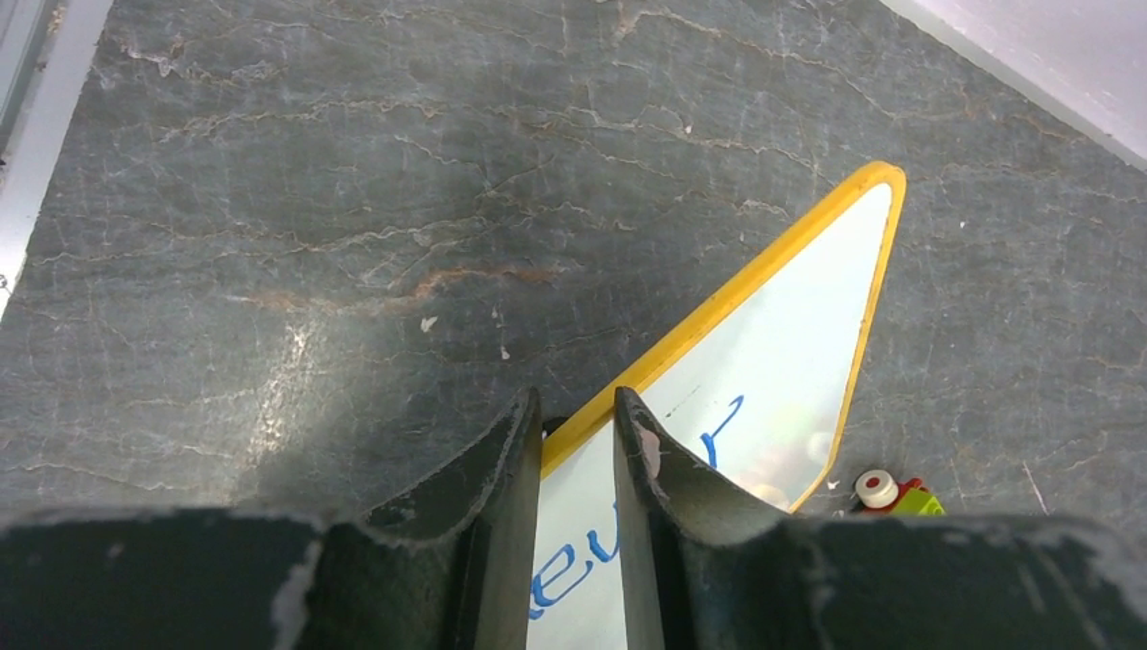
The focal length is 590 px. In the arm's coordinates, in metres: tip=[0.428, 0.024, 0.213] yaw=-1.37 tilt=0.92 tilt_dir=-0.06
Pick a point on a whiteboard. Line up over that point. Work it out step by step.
Whiteboard: at (743, 379)
Where the gripper would land: (574, 400)
Gap right in the picture ≈ 0.070 m
Gap up in the picture ≈ 0.000 m
Picture right, in the arm's axes = (cos(yaw), sin(yaw)) = (cos(-1.37), sin(-1.37)) = (0.199, -0.980)
Picture up, in the arm's axes = (-sin(yaw), cos(yaw)) = (0.980, 0.199)
Move = gap right × picture right + gap up × picture up = 0.070 × (0.199, -0.980) + 0.000 × (0.980, 0.199) = (0.014, -0.069) m
Goal = tip + move = (0.428, 0.024) + (0.014, -0.069) = (0.442, -0.045) m
Distance to move = √(0.014² + (-0.069)²) = 0.070 m
Lined up already (within 0.02 m)? 0.070 ≥ 0.02, so no
